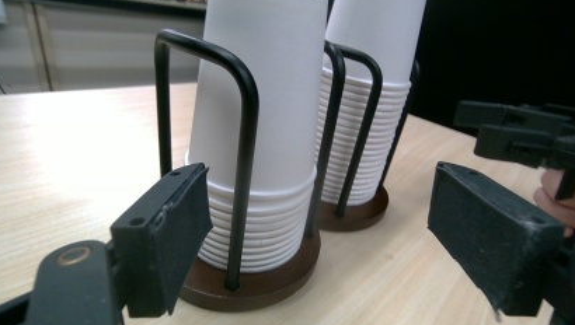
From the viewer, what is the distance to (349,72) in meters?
0.203

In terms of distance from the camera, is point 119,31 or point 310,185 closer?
point 310,185

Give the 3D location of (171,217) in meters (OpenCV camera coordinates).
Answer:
(-0.027, 0.013, 0.072)

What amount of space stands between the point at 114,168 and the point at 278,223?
0.599 feet

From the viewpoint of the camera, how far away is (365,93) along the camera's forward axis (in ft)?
0.665

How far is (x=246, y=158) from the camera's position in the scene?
0.122 meters

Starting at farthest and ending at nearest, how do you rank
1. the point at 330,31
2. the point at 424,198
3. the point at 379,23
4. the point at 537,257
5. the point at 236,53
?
the point at 424,198, the point at 330,31, the point at 379,23, the point at 236,53, the point at 537,257

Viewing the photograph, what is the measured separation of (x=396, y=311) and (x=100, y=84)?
1691 mm

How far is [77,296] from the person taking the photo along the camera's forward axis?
51mm

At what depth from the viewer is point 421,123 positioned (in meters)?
0.526

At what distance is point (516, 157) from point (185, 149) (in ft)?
0.936

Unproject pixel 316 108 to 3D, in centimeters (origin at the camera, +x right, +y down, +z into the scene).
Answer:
(1.4, -2.7, 15.3)

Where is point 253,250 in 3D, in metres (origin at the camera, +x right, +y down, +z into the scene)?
(-0.018, 0.047, 0.162)

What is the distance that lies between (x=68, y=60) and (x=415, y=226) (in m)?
1.623

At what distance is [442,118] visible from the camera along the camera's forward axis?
0.705 m

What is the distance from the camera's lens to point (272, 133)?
140mm

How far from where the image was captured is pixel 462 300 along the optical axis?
0.623 ft

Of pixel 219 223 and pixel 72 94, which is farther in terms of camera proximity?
pixel 72 94

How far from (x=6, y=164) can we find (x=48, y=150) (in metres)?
0.033

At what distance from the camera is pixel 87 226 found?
201 mm

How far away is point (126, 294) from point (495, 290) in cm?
8.3

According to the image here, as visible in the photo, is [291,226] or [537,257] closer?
[537,257]

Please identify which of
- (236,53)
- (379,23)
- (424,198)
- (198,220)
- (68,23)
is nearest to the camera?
(198,220)
